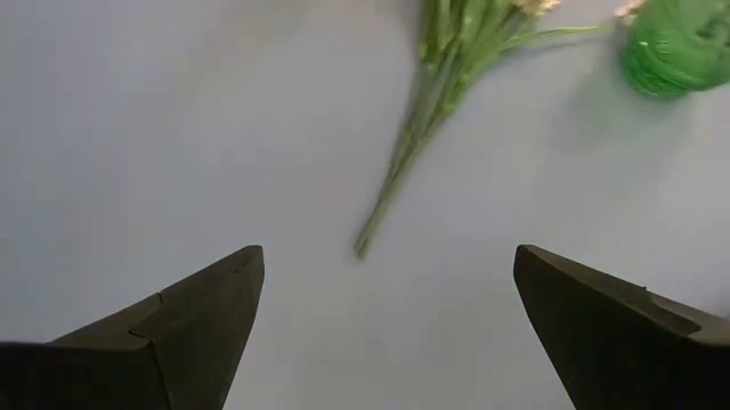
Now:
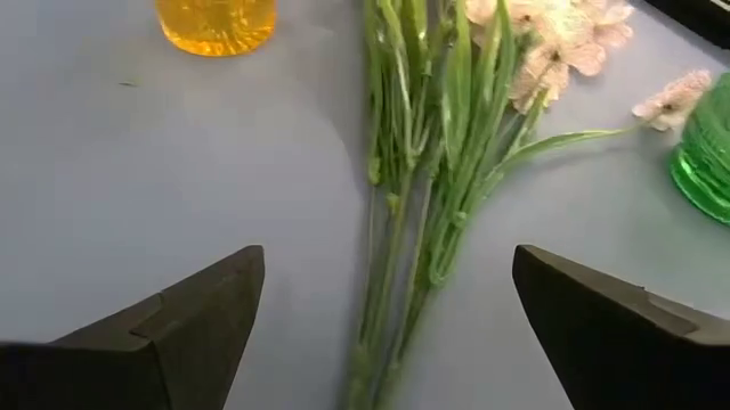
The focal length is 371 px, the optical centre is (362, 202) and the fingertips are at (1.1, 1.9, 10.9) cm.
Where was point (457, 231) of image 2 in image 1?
[460, 85]
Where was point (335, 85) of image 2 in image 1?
out of view
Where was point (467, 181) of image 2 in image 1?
[474, 55]
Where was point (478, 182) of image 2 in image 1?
[482, 56]
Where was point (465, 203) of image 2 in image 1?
[470, 69]
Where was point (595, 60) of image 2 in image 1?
out of view
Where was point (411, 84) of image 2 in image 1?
out of view
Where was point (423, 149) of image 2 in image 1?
[451, 39]
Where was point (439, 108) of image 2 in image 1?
[465, 12]
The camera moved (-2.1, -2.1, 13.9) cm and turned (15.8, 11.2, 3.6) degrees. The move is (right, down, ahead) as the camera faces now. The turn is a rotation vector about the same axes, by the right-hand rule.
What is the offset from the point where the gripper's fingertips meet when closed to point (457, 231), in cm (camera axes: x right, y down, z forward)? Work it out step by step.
Same point in image 1: (460, 85)
Lens distortion: small
Without the rotation = (460, 85) rotated by (-15.8, -11.2, -3.6) degrees = (378, 190)
Shift in x = 378 - 457 = -79 px
Pixels from centre = 378 - 362 = 16 px
Depth = (focal length * move right - pixels from centre * move ahead) / shift = (371 * (-2.1) - 16 * 13.9) / (-79) = (-779.1 - 222.4) / (-79) = -1001.5 / (-79) = 12.7 cm
Right of the camera = (x - centre x) * depth / focal length = (457 - 362) * 12.7 / 371 = 3.3 cm
Down from the camera = (y - centre y) * depth / focal length = (231 - 202) * 12.7 / 371 = 1.0 cm
From the fingertips = (right, down, depth) - fingertips = (3.3, 1.0, 12.7) - (1.1, 1.9, 10.9) = (2.2, -0.9, 1.8) cm
Would closing now pinch that exact spot? no
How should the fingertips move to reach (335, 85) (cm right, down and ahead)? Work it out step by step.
Same point in image 1: out of view, so can't triangulate
Depth: about 19.2 cm
Right of the camera = (x - centre x) * depth / focal length = (335 - 362) * 19.2 / 371 = -1.4 cm
Down from the camera = (y - centre y) * depth / focal length = (85 - 202) * 19.2 / 371 = -6.1 cm
From the fingertips = (right, down, depth) - fingertips = (-1.4, -6.1, 19.2) - (1.1, 1.9, 10.9) = (-2.5, -8.0, 8.3) cm
Would closing now pinch that exact spot? no
